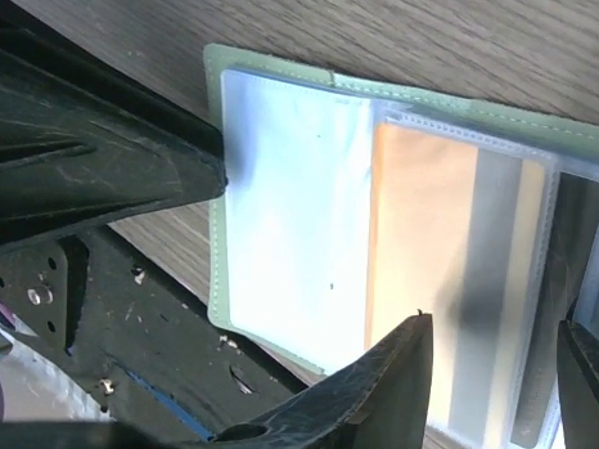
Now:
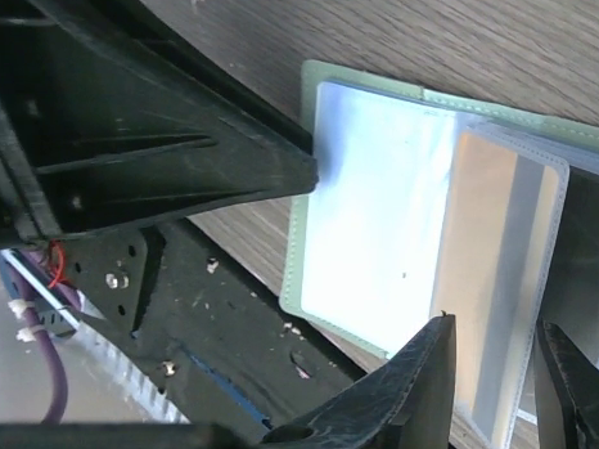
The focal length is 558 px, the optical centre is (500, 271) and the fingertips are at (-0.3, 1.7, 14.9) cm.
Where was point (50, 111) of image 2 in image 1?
out of view
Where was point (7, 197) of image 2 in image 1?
out of view
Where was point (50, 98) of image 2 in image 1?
out of view
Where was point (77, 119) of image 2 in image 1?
out of view
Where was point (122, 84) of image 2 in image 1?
out of view
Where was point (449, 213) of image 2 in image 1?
[374, 214]
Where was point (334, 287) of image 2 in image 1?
[262, 299]
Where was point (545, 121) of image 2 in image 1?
[472, 106]
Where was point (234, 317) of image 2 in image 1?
[168, 330]
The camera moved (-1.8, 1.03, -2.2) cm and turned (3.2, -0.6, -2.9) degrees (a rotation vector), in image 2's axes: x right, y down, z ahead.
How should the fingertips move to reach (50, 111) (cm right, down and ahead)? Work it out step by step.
Match in image 1: out of view, so can't triangulate
Estimated depth ≈ 15.8 cm
Right of the camera ≈ -12.9 cm
Down from the camera ≈ -4.6 cm
Offset = (right, down, depth) - fingertips = (-12.9, -4.6, 15.8) - (-0.3, 1.7, 14.9) = (-12.6, -6.3, 0.9) cm
Between the fingers? no
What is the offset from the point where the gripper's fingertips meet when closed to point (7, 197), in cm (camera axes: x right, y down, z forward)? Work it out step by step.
Match in image 1: out of view, so can't triangulate
Estimated depth ≈ 15.6 cm
Right of the camera ≈ -14.0 cm
Down from the camera ≈ -2.1 cm
Offset = (right, down, depth) - fingertips = (-14.0, -2.1, 15.6) - (-0.3, 1.7, 14.9) = (-13.7, -3.8, 0.7) cm
Between the fingers? no
